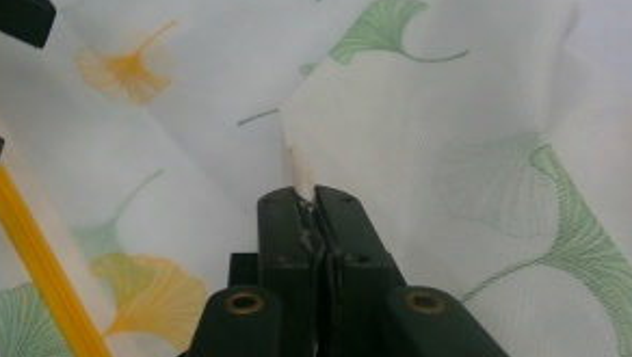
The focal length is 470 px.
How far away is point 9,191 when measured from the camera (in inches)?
7.30

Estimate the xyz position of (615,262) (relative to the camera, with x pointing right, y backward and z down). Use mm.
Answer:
(111, -186, 32)

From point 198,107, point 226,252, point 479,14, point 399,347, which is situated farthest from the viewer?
point 479,14

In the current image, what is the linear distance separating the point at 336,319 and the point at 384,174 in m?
0.128

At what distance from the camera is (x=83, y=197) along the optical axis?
7.36 inches

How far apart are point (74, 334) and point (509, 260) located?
16.2 cm

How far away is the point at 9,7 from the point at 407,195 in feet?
0.590

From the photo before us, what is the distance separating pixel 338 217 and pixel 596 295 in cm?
13.0

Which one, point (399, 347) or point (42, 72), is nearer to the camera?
point (399, 347)

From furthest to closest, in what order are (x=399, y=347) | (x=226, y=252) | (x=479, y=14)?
(x=479, y=14), (x=226, y=252), (x=399, y=347)

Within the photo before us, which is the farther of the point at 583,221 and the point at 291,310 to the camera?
the point at 583,221

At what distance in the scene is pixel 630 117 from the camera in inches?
9.02

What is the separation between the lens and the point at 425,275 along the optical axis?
178mm

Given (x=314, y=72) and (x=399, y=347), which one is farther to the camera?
(x=314, y=72)

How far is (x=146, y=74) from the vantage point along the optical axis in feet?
0.747

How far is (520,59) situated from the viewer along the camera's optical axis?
0.757 feet

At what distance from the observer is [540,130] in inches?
8.52

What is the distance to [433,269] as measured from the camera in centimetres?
18.0

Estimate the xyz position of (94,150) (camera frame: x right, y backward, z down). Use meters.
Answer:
(-0.099, -0.201, -0.013)

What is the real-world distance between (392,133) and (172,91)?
10.6cm

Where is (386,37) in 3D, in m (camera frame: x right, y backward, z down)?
(0.034, -0.244, -0.070)

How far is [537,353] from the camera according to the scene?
16.5cm

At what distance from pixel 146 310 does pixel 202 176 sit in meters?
0.061
